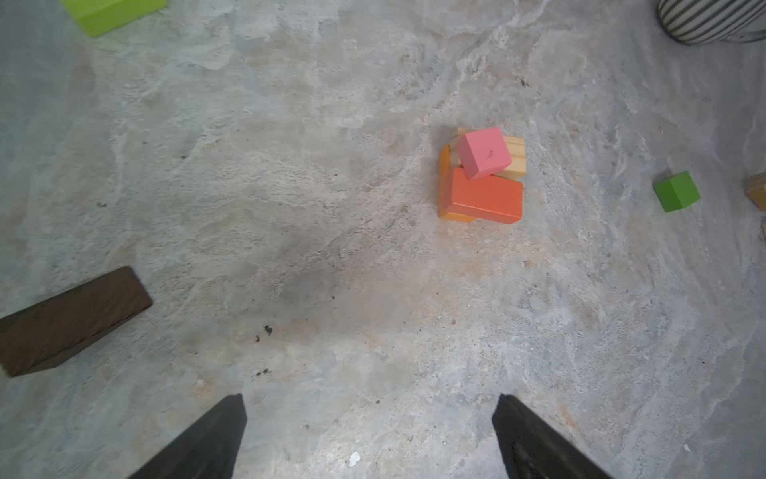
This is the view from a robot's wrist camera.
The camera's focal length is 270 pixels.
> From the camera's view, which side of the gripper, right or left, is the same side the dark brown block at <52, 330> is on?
left
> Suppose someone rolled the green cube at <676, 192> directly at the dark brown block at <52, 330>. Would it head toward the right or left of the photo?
left
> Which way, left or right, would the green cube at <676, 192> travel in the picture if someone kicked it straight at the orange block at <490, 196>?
left
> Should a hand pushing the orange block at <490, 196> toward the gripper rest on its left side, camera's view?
no
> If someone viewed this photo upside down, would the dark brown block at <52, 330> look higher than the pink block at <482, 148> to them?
yes
